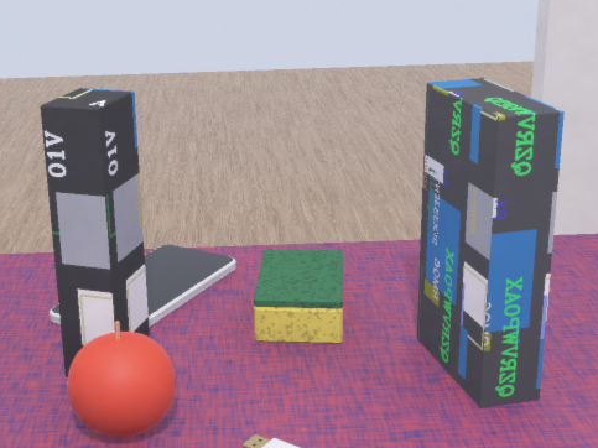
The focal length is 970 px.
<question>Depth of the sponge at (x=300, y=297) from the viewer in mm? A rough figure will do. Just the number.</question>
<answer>636</answer>
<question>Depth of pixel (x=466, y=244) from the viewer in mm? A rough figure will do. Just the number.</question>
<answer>563</answer>
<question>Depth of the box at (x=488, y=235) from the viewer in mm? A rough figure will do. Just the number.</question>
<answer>536</answer>
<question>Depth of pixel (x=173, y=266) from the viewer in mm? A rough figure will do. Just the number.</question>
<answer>747</answer>
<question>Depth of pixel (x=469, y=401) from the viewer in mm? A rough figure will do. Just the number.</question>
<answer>577</answer>
